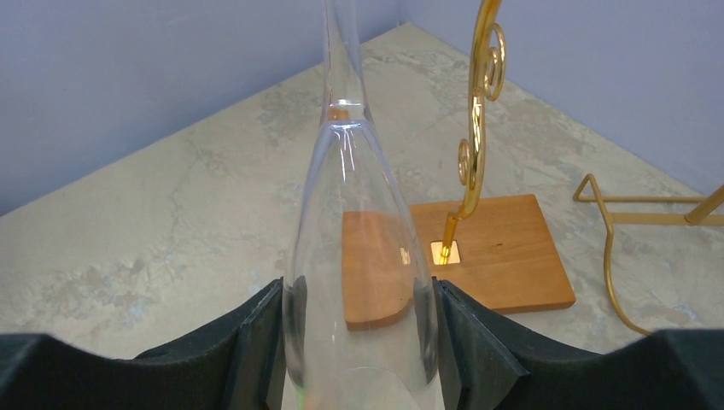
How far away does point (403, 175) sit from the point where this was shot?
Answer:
The depth is 17.6 inches.
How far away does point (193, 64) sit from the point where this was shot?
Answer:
The depth is 19.8 inches.
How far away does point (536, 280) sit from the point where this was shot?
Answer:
The depth is 13.3 inches.
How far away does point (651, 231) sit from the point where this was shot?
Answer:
The depth is 15.0 inches.
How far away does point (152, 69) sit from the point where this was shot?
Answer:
The depth is 18.8 inches.
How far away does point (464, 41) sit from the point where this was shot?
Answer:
The depth is 22.5 inches.
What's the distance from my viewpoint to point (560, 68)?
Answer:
About 18.4 inches.
